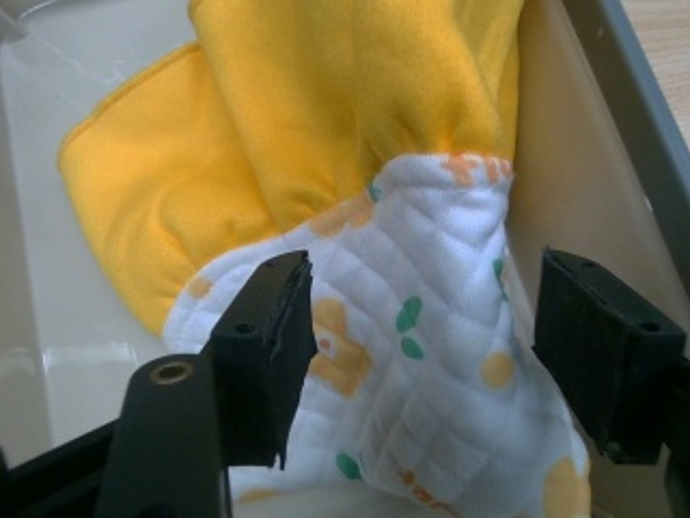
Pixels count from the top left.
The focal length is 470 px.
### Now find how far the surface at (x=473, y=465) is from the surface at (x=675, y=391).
about 42 millimetres

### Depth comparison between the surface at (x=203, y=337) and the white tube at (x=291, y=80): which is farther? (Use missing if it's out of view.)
missing

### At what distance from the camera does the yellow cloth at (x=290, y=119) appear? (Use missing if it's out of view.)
about 132 millimetres

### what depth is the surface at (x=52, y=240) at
about 183 millimetres

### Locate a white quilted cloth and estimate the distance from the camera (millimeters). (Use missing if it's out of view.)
(x=428, y=357), 95 millimetres

